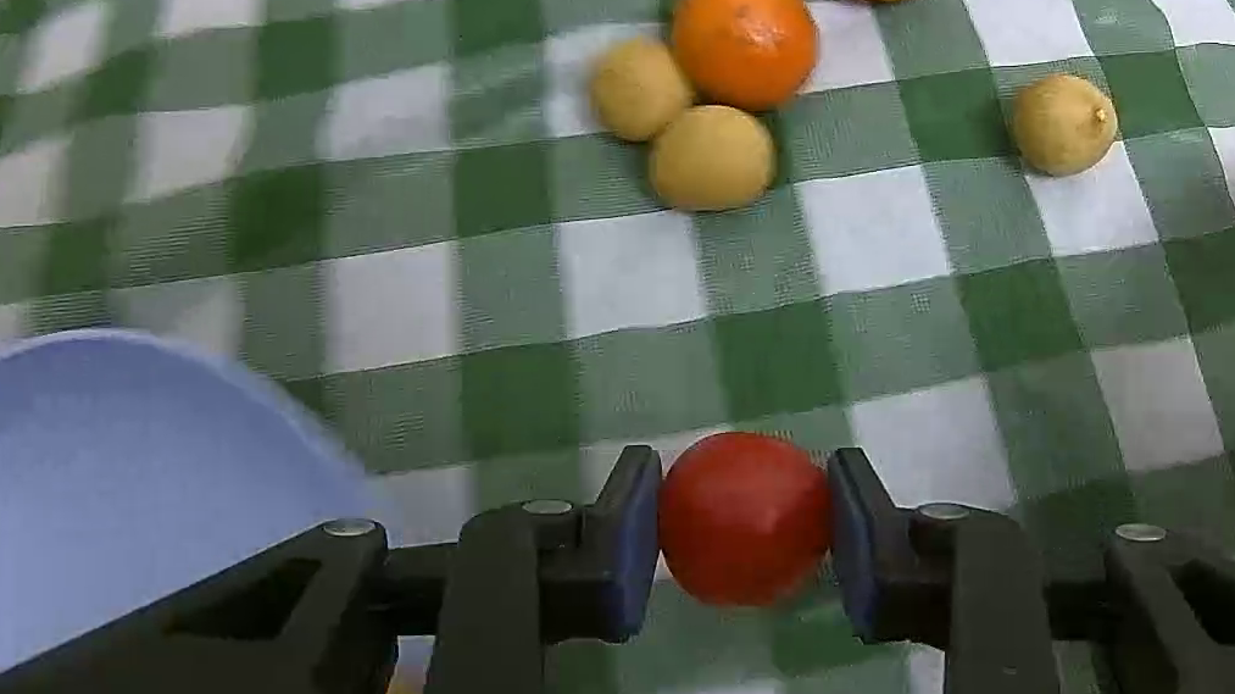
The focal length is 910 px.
Would the red tomato at <744, 505> take up more of the picture if it were relocated to the yellow fruit at <716, 154>'s position?

no

With +z pointing forward from the camera, does the red tomato at <744, 505> have the lesser z coordinate compared with the yellow fruit at <716, 154>?

yes

